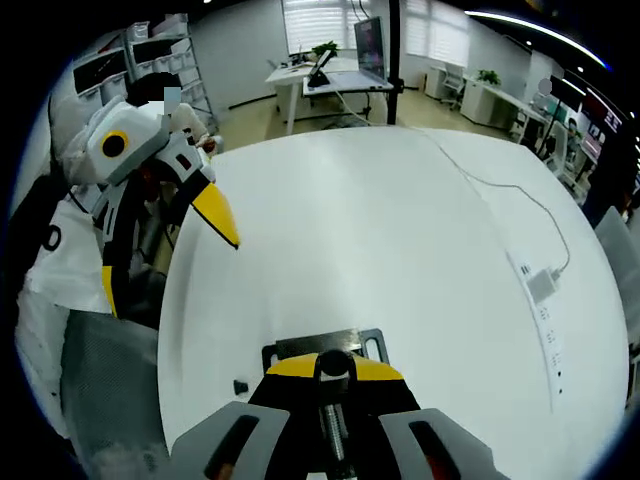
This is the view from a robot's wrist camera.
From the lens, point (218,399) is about one hundred eighty-three millimetres away.
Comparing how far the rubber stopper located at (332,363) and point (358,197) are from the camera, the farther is point (358,197).
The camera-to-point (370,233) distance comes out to three hundred one millimetres.
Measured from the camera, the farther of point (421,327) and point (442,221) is point (442,221).
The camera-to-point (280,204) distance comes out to three hundred forty-four millimetres.
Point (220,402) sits one hundred eighty-one millimetres from the camera.
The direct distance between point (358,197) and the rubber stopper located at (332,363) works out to two hundred eighty-four millimetres.
